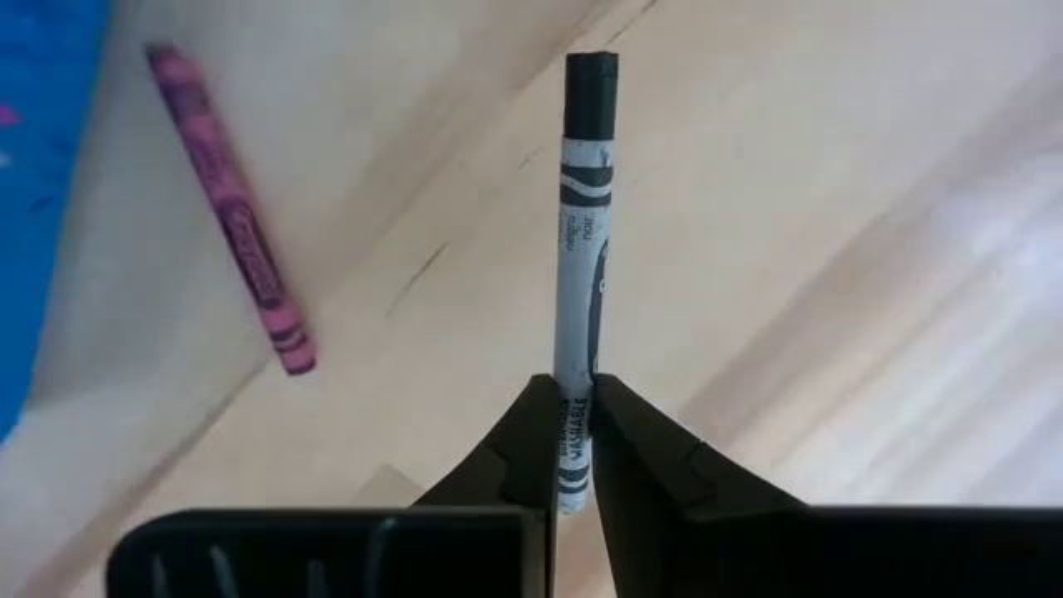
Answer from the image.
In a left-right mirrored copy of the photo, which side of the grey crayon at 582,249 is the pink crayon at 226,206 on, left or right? right
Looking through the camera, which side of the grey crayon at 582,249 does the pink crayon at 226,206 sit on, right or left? left
